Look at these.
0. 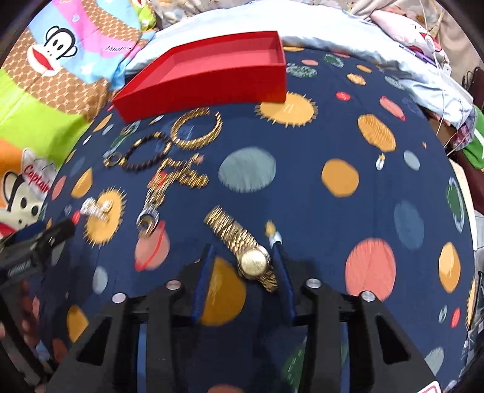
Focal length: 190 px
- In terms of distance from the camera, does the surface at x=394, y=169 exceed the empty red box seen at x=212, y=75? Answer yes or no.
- no
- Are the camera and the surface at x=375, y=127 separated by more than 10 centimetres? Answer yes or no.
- yes
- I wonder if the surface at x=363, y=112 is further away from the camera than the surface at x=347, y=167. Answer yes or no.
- yes
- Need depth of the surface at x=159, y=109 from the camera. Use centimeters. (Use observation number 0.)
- Roughly 21.4 centimetres.
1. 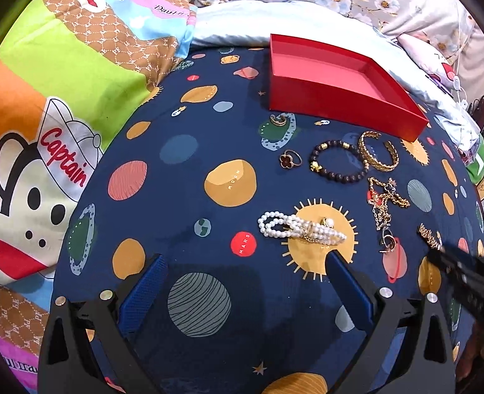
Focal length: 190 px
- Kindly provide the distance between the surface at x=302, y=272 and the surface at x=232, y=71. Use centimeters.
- 31.3 centimetres or so.
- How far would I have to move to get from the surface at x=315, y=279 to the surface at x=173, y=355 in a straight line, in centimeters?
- The distance is about 12.3 centimetres.
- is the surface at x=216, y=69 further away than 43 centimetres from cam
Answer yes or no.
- no
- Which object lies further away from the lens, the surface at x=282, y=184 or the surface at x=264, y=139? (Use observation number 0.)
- The surface at x=264, y=139 is more distant.
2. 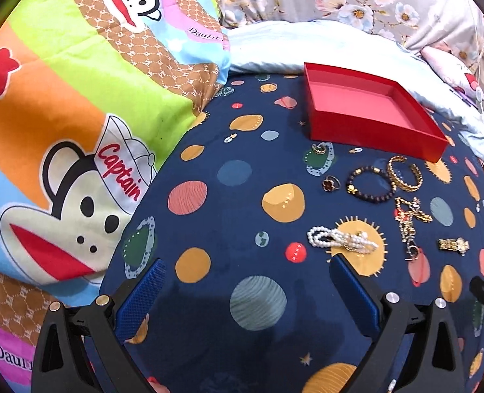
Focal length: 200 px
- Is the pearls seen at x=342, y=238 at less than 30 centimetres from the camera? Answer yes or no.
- yes
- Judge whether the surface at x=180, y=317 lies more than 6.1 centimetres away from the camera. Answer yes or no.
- yes
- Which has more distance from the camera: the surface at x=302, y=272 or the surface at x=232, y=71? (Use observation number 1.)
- It's the surface at x=232, y=71.
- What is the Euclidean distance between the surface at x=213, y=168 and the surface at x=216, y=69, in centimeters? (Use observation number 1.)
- Around 23.0 centimetres, point to point.
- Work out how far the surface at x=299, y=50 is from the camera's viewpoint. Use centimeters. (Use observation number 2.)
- Close to 44.7 centimetres.
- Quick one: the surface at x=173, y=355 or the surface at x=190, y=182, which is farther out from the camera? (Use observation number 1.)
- That's the surface at x=190, y=182.
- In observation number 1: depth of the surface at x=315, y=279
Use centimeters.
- It's 13.0 centimetres away.
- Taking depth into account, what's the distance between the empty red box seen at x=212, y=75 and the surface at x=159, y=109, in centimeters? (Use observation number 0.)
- I get 9.3 centimetres.
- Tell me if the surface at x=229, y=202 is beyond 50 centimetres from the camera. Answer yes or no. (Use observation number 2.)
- no
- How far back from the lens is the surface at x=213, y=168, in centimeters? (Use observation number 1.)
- Approximately 17.7 centimetres.
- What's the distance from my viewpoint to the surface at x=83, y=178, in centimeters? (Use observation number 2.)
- The surface at x=83, y=178 sits about 17.5 centimetres away.
